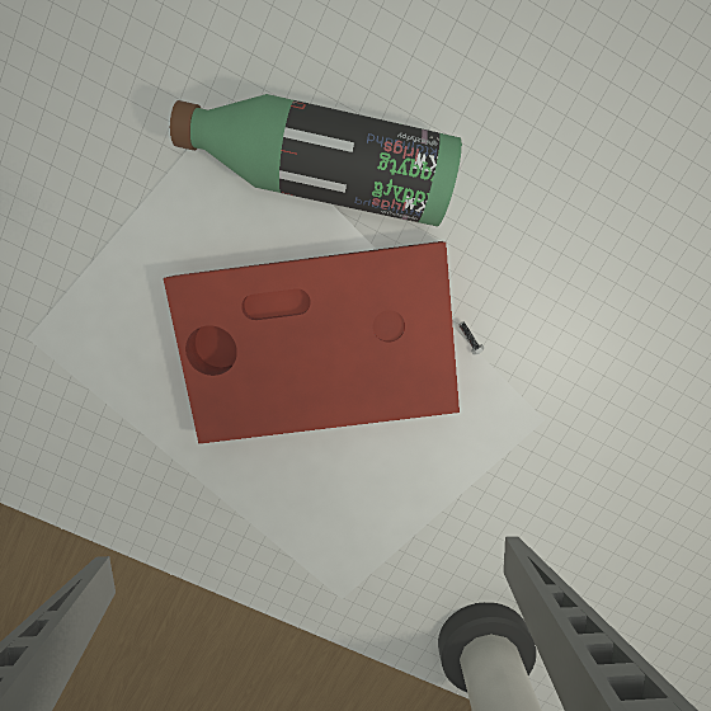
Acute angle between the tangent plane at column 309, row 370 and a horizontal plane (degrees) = 0
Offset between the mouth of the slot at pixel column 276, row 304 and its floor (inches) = 0.4
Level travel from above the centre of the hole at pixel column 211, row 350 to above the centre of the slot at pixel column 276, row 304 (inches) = 2.5
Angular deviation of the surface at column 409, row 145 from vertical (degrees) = 62
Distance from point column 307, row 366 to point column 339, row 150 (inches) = 6.3
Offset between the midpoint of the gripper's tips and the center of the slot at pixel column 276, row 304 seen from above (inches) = 2.3
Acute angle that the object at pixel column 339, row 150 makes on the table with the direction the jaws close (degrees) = 13
